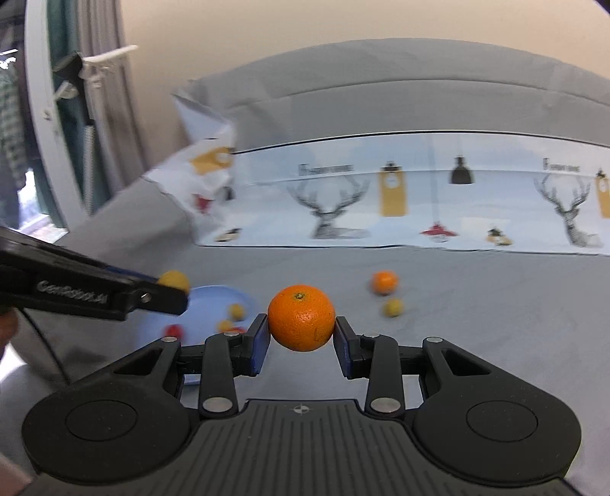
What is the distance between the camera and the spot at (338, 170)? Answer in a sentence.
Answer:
The depth is 64.1 centimetres.
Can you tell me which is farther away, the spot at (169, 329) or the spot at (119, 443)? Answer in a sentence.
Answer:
The spot at (169, 329) is farther.
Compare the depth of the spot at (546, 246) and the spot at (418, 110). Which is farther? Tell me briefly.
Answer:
the spot at (418, 110)
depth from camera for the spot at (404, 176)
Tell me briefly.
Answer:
Around 59.4 centimetres.
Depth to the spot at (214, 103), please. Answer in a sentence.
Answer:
I'd say 66.5 centimetres.
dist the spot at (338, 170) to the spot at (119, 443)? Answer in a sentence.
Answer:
It's about 65.9 centimetres.
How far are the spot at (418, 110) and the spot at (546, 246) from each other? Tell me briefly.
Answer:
Roughly 40.6 centimetres in a straight line.
